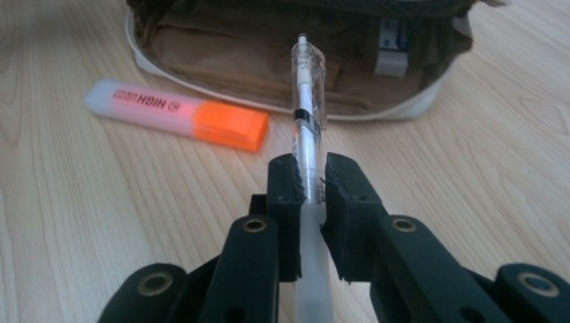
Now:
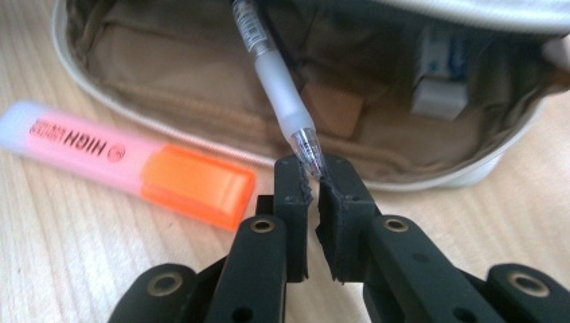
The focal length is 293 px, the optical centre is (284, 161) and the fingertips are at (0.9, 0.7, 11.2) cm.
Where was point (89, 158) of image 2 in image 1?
[155, 110]
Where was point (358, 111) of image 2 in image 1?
[337, 72]
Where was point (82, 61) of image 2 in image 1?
[145, 50]
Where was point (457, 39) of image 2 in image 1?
[402, 26]
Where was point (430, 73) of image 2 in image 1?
[385, 47]
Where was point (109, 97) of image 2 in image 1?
[167, 73]
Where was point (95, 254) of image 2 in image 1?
[157, 174]
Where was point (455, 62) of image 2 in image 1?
[400, 40]
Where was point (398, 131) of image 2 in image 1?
[365, 85]
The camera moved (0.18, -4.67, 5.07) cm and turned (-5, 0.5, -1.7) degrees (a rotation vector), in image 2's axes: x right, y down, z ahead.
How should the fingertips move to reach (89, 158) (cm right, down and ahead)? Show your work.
In image 1: (155, 110)
Lens distortion: small
With the camera's turn undone = (155, 110) rotated by (5, -0.5, 1.7) degrees = (151, 79)
Disparity in y = 79 - 158 = -79 px
Pixels from centre = 79 - 161 = -82 px
Depth = (focal length * move down - pixels from centre * move ahead) / disparity = (293 * (-4.67) - (-82) * 5.07) / (-79) = (-1368.31 - (-415.74)) / (-79) = -952.57 / (-79) = 12.1 cm
Right of the camera = (x - centre x) * depth / focal length = (89 - 284) * 12.1 / 293 = -8.1 cm
Down from the camera = (y - centre y) * depth / focal length = (158 - 161) * 12.1 / 293 = -0.1 cm
From the fingertips = (right, down, depth) - fingertips = (-8.1, -0.1, 12.1) - (0.9, 0.7, 11.2) = (-9.0, -0.8, 0.9) cm
Between the fingers? no
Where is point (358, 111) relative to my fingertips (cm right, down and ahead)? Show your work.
In image 1: (337, 72)
Lens distortion: small
With the camera's turn undone = (337, 72) rotated by (5, -0.5, 1.7) degrees = (339, 45)
Disparity in y = 45 - 111 = -66 px
Pixels from centre = 45 - 161 = -116 px
Depth = (focal length * move down - pixels from centre * move ahead) / disparity = (293 * (-4.67) - (-116) * 5.07) / (-66) = (-1368.31 - (-588.12)) / (-66) = -780.19 / (-66) = 11.8 cm
Right of the camera = (x - centre x) * depth / focal length = (358 - 284) * 11.8 / 293 = 3.0 cm
Down from the camera = (y - centre y) * depth / focal length = (111 - 161) * 11.8 / 293 = -2.0 cm
From the fingertips = (right, down, depth) - fingertips = (3.0, -2.0, 11.8) - (0.9, 0.7, 11.2) = (2.1, -2.7, 0.6) cm
Between the fingers? no
